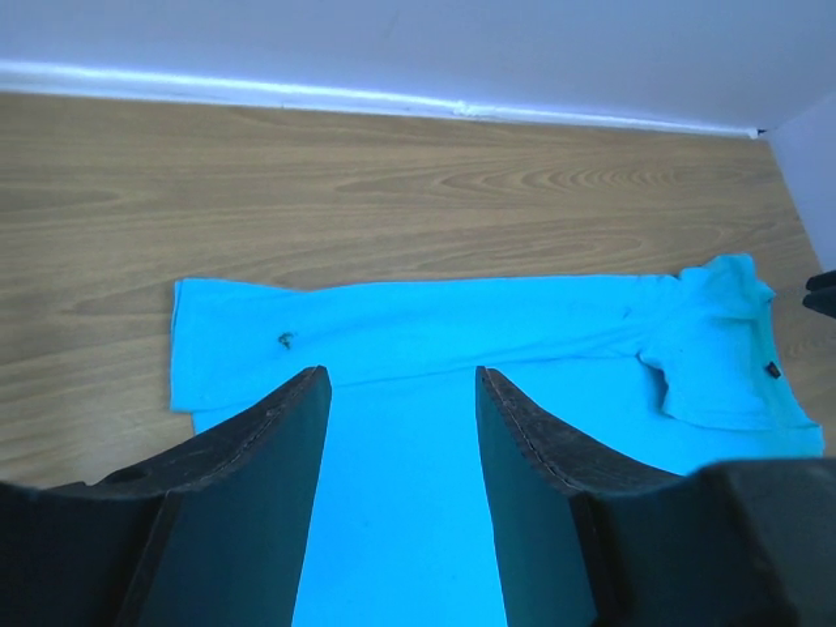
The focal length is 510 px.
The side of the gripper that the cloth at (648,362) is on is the right.
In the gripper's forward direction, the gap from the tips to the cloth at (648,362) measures 18.9 cm.
